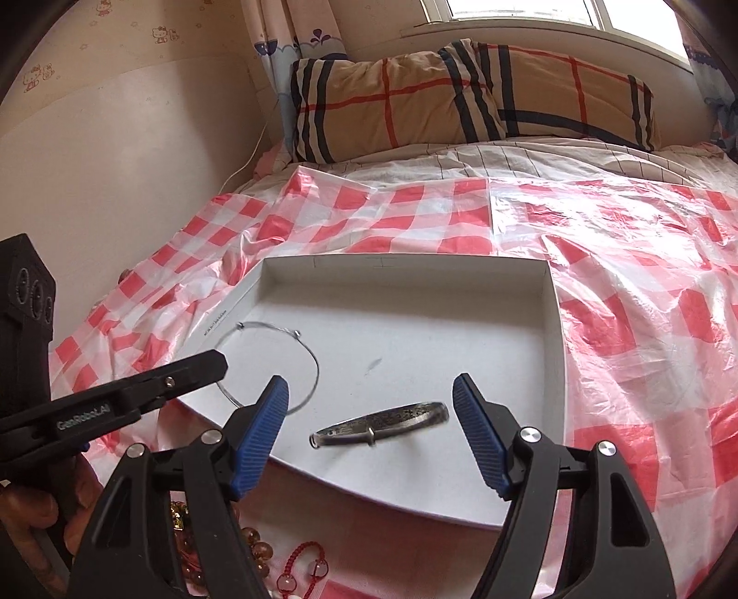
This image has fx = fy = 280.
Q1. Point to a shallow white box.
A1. 551,322

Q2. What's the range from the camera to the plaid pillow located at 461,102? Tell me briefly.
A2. 574 millimetres.

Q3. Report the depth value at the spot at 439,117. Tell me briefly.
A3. Roughly 609 millimetres.

